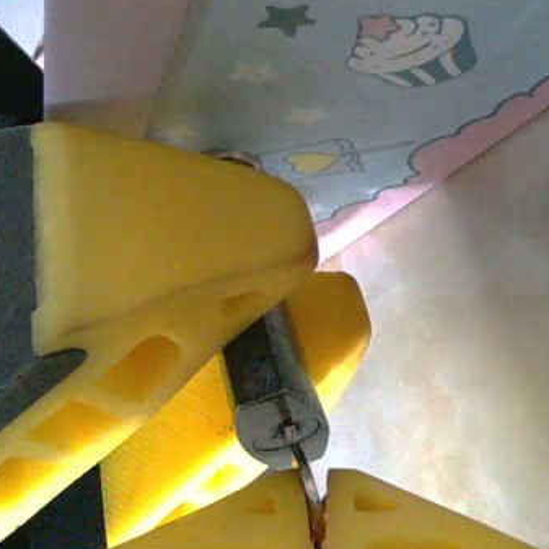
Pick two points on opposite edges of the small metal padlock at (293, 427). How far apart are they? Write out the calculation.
True size ≈ 1.2 cm
Opposite edges: (243, 446), (324, 416)
Apparent size = √((324 − 243)² + (446 − 416)²) = 86 px
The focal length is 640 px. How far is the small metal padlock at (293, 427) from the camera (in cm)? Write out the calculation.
Depth = focal length × true size / apparent size = 640 × 1.2 / 86 = 8.9 cm
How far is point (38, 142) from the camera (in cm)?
8.4
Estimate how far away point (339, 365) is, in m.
0.108
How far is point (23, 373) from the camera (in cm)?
6.9
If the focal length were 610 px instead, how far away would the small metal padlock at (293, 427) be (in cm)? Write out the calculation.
Depth = focal length × true size / apparent size = 610 × 1.2 / 86 = 8.5 cm
